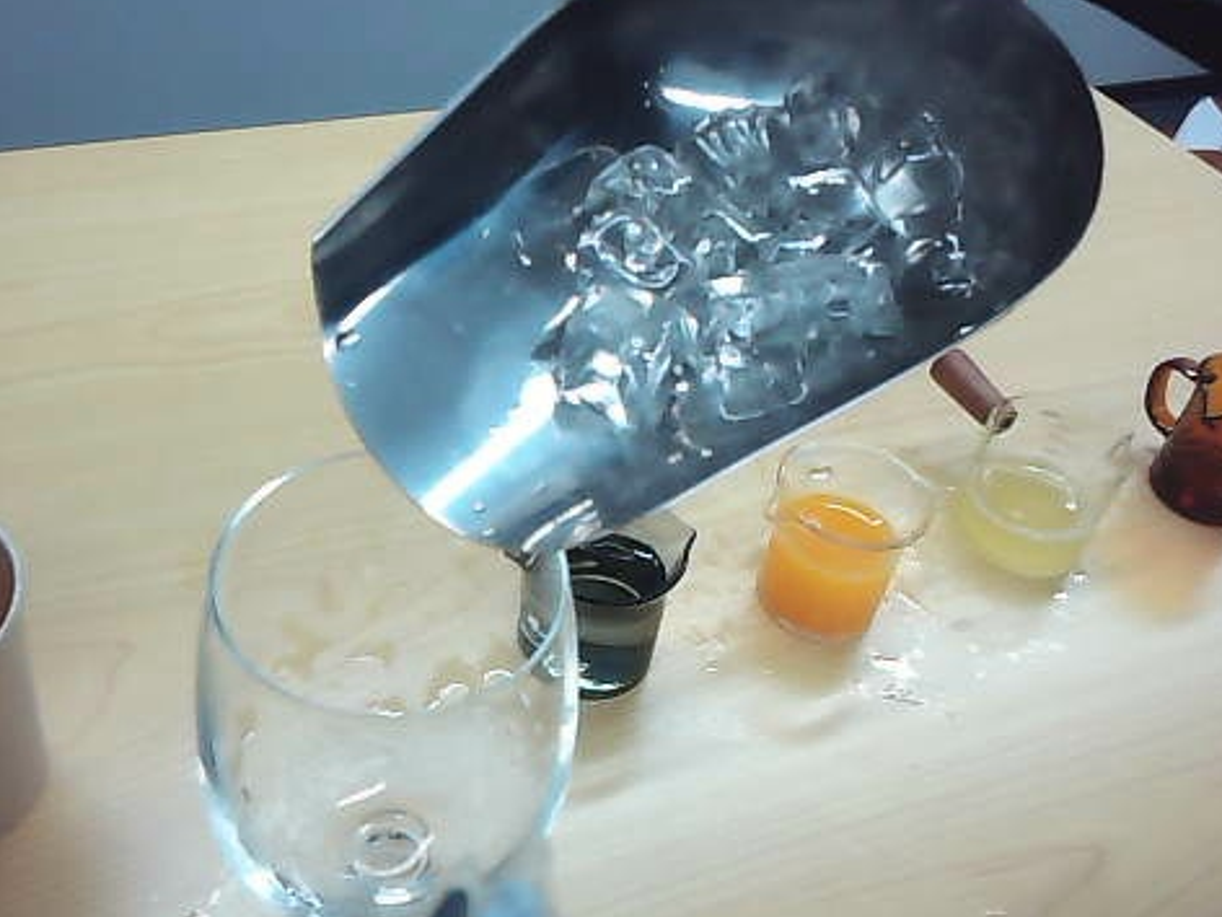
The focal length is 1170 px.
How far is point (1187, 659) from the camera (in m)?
0.490
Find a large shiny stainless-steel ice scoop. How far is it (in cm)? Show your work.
Location: (534, 439)
Edge pixels: (345, 397), (1035, 19)
Size in pixels = sqrt((1035 - 345)^2 + (397 - 19)^2) = 787 px
Actual size ≈ 16.5 cm
Distance from the camera = focal length * actual size / size in pixels = 1170 * 16.5 / 787 = 24.5 cm
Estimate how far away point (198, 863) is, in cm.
37.6
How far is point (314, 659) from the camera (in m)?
0.259
